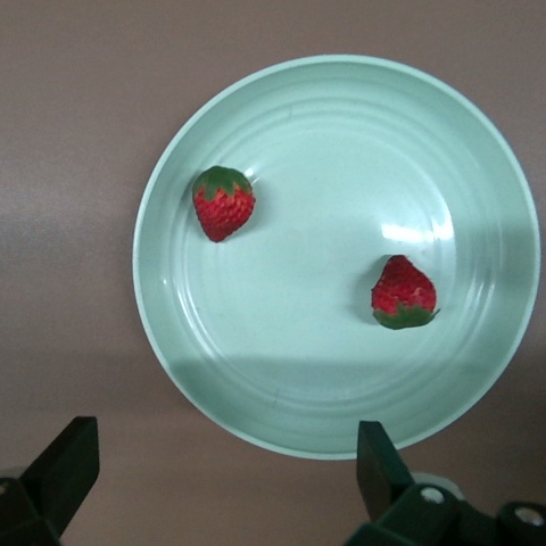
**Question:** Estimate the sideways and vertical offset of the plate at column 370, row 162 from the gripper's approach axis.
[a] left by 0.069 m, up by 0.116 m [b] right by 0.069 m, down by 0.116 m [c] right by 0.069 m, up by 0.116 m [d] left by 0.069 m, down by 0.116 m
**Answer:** [c] right by 0.069 m, up by 0.116 m

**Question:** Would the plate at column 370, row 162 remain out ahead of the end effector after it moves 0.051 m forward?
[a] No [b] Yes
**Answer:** [b] Yes

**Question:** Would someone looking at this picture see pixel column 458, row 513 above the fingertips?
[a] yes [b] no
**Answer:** [b] no

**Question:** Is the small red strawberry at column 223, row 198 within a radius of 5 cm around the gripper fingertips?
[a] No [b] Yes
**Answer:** [a] No

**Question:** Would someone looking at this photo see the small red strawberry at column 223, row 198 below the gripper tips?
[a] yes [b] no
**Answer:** [b] no

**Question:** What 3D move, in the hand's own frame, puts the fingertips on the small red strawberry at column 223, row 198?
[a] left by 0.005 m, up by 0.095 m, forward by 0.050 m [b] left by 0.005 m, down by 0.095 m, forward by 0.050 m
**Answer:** [a] left by 0.005 m, up by 0.095 m, forward by 0.050 m

